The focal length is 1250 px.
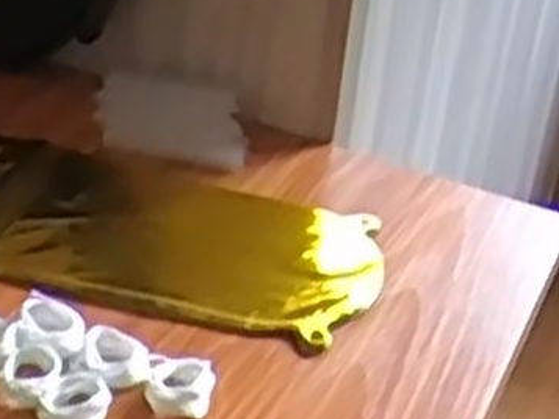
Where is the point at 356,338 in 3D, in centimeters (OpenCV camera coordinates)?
(3.5, 5.8, 56.4)

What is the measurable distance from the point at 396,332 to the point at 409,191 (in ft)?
0.353

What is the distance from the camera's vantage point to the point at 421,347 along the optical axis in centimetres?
56.8

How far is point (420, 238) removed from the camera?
0.624m

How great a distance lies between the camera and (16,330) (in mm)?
532

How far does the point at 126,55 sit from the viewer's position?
0.741 meters

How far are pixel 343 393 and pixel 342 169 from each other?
199mm

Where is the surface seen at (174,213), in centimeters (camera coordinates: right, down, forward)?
(-5.6, 0.2, 66.2)

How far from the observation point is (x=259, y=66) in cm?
72.4

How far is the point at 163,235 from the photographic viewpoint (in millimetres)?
654

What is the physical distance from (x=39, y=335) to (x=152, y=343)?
48 mm

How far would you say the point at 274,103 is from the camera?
0.730 m

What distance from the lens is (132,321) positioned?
555 mm

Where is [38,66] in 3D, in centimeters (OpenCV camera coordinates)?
(-14.5, -8.6, 74.9)

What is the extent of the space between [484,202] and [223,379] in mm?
213

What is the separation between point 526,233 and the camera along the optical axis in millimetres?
645

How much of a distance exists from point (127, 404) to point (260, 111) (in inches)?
10.58
